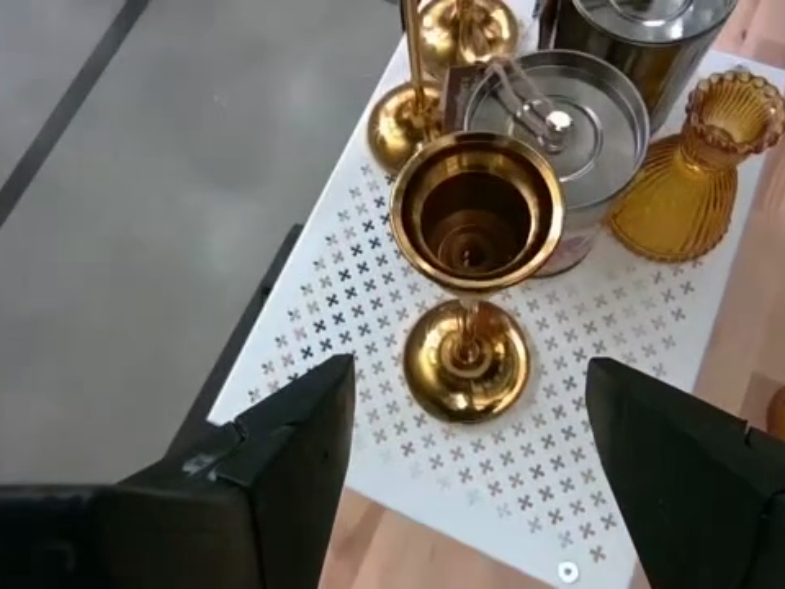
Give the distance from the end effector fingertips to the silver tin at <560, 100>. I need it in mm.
163 mm, roughly.
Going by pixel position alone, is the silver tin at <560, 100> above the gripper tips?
Yes.
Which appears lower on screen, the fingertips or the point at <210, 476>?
The point at <210, 476> is lower in the picture.
